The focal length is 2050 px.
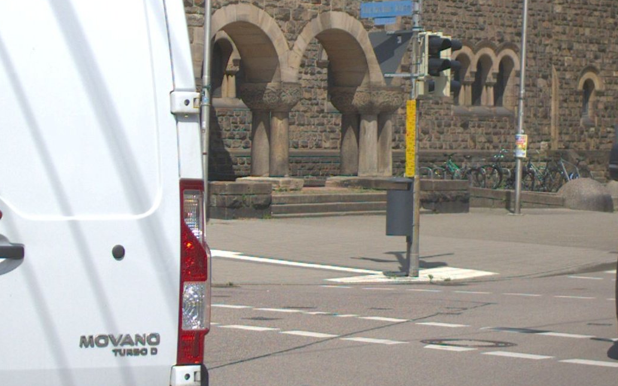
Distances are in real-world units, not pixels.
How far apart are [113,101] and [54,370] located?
34.1 inches

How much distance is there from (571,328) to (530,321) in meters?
0.81

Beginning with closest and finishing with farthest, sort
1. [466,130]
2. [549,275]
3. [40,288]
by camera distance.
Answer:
[40,288], [549,275], [466,130]

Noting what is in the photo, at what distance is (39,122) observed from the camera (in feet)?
20.9

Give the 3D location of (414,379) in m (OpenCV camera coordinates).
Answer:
(0.71, 1.24, 13.82)

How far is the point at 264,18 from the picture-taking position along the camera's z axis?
39.0 m

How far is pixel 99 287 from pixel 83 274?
0.10m

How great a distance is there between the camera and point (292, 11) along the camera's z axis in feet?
129

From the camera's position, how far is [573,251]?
30.2 metres

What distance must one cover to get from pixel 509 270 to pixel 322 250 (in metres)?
3.29

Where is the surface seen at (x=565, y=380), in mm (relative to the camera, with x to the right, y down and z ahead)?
(1733, 1262, 13981)

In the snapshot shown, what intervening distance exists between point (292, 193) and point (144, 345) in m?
31.5

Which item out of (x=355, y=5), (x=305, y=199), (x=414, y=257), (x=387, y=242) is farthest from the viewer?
(x=355, y=5)

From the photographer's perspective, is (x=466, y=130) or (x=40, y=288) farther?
(x=466, y=130)

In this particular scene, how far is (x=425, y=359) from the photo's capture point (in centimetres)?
1519

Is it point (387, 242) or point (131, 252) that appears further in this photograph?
point (387, 242)

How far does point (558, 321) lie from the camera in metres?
18.8

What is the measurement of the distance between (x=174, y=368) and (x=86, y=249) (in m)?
0.49

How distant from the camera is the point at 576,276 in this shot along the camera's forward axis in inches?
1061

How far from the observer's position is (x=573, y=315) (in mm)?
19845

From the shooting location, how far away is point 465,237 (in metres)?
32.1

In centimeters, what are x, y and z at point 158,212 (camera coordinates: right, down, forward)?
(-48, 6, 656)

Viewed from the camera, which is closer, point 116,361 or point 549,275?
point 116,361
